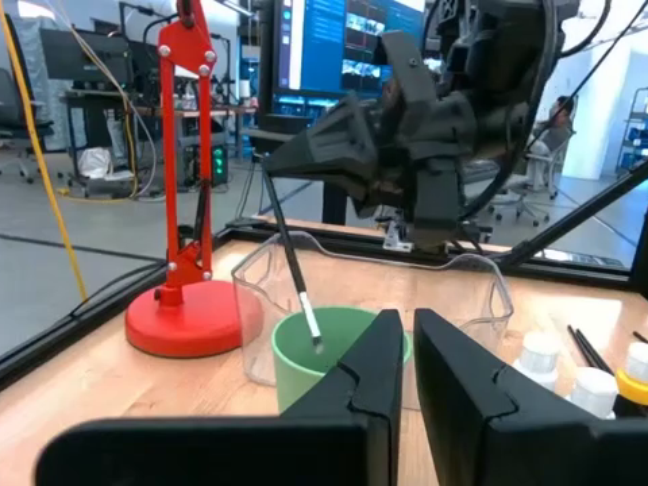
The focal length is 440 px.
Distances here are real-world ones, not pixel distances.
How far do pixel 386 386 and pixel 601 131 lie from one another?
18.791ft

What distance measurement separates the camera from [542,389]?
6.3 cm

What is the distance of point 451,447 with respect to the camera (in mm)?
74

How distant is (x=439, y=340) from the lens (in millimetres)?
84

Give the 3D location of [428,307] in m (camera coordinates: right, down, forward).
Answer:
(0.147, 0.089, 0.599)

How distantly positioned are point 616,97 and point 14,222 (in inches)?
229.29

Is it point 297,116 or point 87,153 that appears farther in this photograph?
point 87,153

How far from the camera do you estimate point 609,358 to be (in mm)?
485

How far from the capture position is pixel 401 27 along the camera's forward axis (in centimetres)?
153.6

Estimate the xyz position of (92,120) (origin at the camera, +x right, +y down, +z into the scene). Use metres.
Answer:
(-2.214, -1.176, 4.414)

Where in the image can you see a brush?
(289,270)

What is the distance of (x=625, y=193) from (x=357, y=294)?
1.516 ft

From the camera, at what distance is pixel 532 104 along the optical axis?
0.300m

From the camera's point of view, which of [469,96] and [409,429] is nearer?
[469,96]

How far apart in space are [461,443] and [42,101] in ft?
17.524

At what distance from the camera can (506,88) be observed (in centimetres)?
29.5

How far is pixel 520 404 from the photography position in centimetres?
5.8

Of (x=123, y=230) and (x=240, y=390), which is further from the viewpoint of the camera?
(x=123, y=230)
